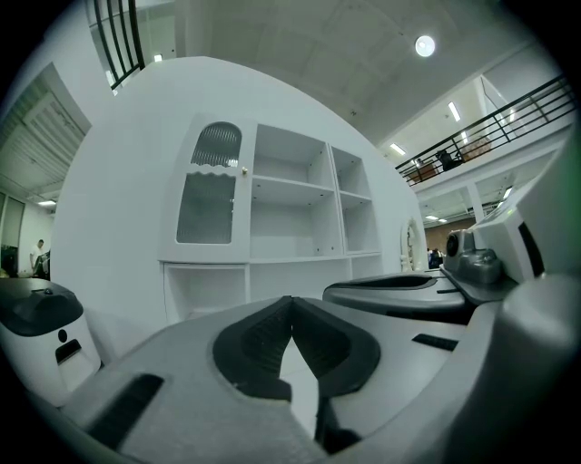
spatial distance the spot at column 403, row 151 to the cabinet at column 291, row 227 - 6073 millimetres
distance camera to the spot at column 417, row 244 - 1365 millimetres
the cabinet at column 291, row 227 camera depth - 776 millimetres
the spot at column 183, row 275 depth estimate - 455 millimetres
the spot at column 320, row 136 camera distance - 1073 millimetres
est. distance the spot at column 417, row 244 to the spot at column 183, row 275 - 2220 millimetres
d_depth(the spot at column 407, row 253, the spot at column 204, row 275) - 588 millimetres
